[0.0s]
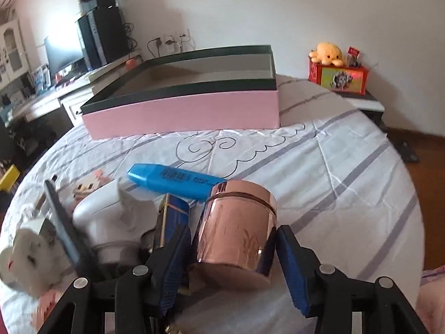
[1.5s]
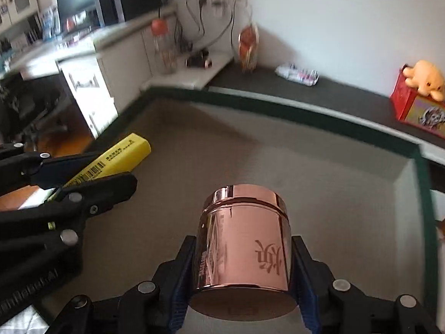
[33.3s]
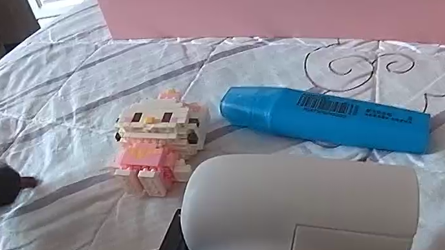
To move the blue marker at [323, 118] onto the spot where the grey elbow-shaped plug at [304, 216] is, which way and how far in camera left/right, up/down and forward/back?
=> 1.9 centimetres left / 2.1 centimetres down / 9.9 centimetres back.
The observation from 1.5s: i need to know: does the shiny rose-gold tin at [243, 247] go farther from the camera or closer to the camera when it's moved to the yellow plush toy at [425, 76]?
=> Farther.
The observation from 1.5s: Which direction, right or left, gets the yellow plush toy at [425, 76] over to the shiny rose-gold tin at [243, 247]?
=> Left.
